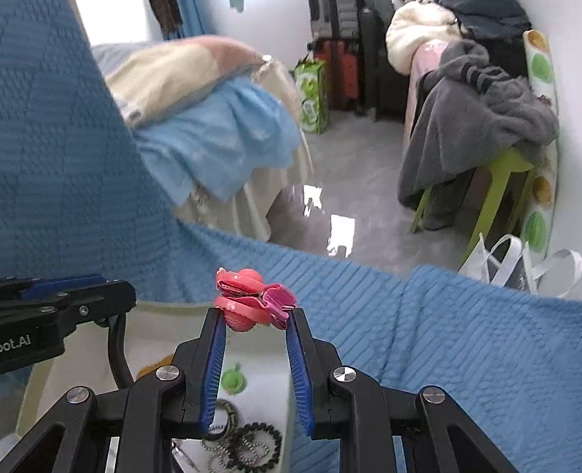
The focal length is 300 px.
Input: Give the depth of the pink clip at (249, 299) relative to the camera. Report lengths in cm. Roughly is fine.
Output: Maybe 12 cm.
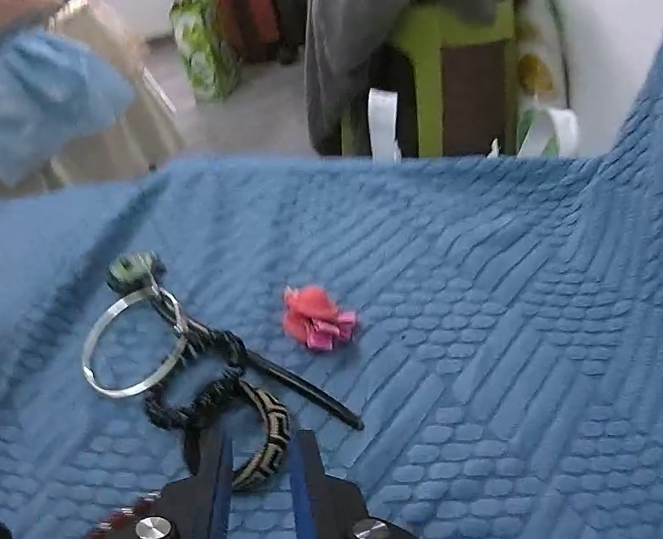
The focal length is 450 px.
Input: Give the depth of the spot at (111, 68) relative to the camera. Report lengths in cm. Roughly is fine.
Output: Maybe 67 cm.
